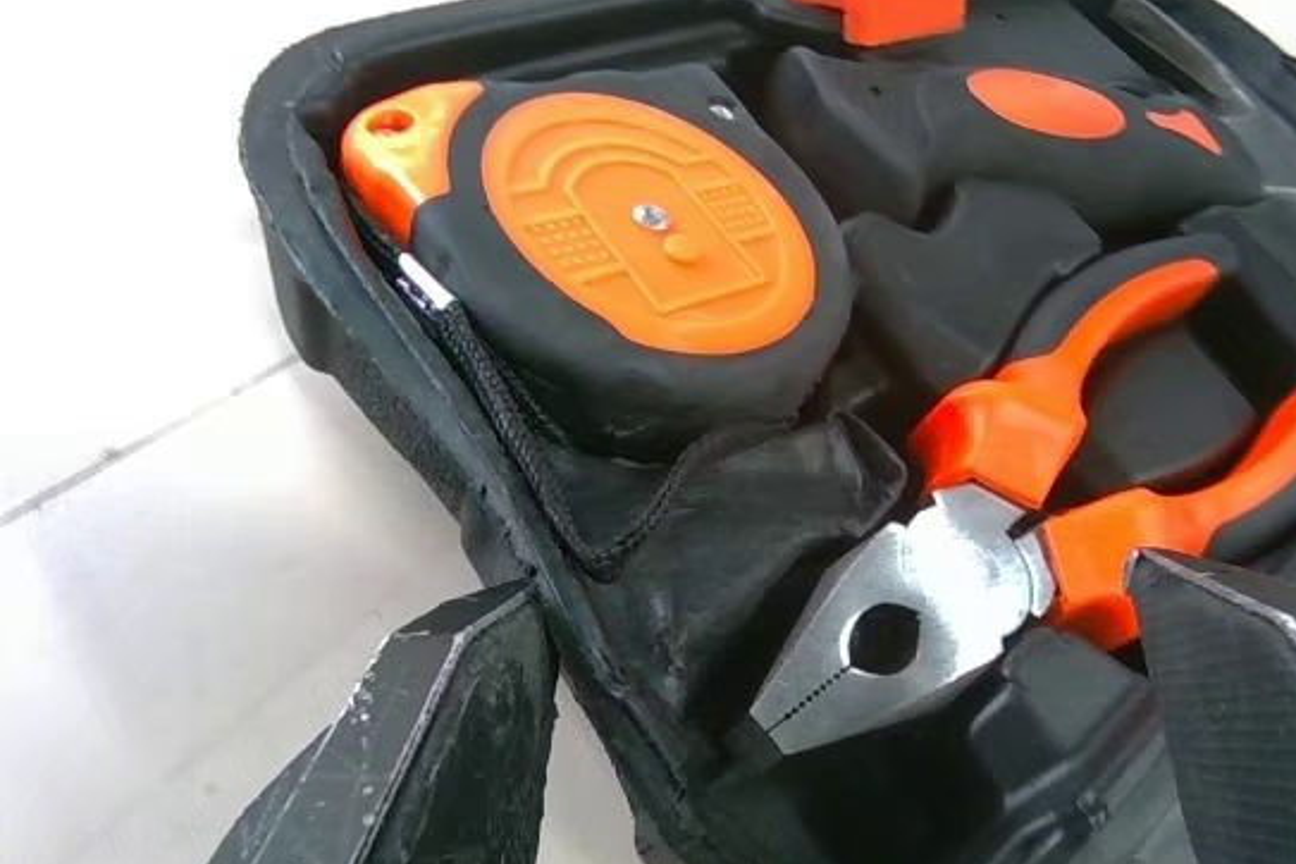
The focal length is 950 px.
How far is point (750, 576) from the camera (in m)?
0.115
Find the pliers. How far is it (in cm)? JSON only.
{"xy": [910, 614], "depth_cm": 12.0}
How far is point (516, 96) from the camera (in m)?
0.128
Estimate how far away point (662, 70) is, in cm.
14.7
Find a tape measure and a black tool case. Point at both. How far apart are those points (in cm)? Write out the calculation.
Tape measure: pixel (638, 249), depth ~ 12.2 cm
Black tool case: pixel (998, 836), depth ~ 10.7 cm
Difference in the image plane ~ 8.4 cm
Depth difference = 12.2 - 10.7 = 1.5 cm
Straight-line distance = sqrt(difference in the image plane**2 + depth difference**2) = sqrt(8.4**2 + 1.5**2) = 8.5 cm
